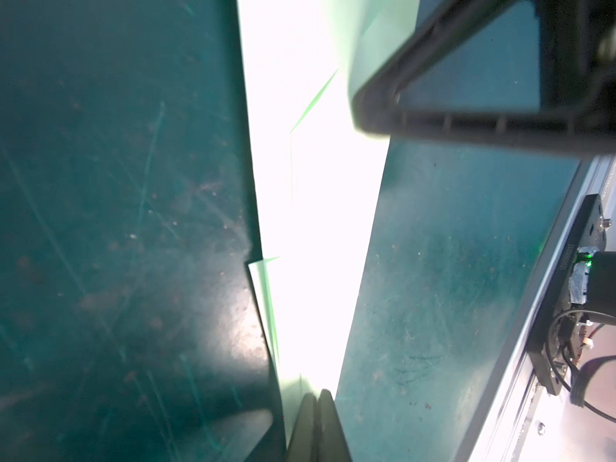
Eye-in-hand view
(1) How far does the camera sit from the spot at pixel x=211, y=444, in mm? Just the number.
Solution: 77
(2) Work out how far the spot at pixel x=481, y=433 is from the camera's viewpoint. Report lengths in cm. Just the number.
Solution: 15.7
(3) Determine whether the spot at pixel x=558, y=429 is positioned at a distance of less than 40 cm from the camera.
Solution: yes
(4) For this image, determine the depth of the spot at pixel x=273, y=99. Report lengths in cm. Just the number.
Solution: 8.6
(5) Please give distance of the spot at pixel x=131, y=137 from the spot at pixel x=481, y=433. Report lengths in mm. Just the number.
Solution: 231
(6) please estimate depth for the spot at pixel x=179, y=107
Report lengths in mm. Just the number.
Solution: 73
